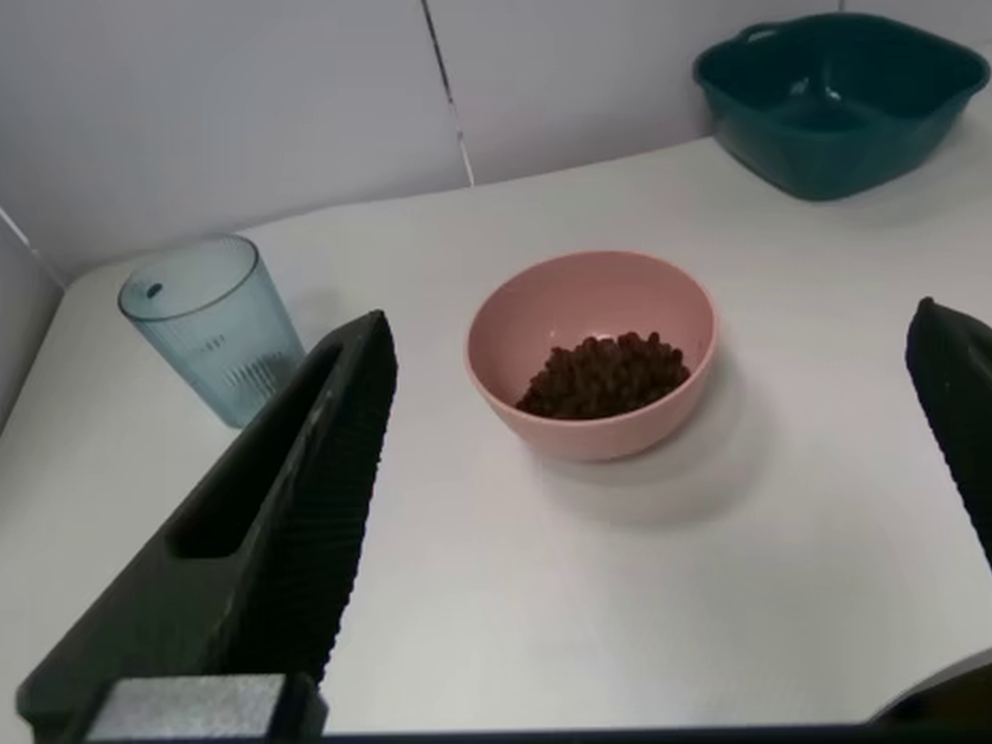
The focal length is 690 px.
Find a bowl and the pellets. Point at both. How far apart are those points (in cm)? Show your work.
Bowl: at (536, 316), depth ≈ 45.3 cm
Pellets: at (604, 376), depth ≈ 41.7 cm
Difference in the image plane ≈ 5.9 cm
Depth difference = 45.3 − 41.7 = 3.6 cm
Straight-line distance = √(difference in the image plane² + depth difference²) = √(5.9² + 3.6²) = 6.9 cm
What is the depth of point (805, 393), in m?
0.434
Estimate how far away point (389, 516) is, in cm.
40.4
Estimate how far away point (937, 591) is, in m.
0.338
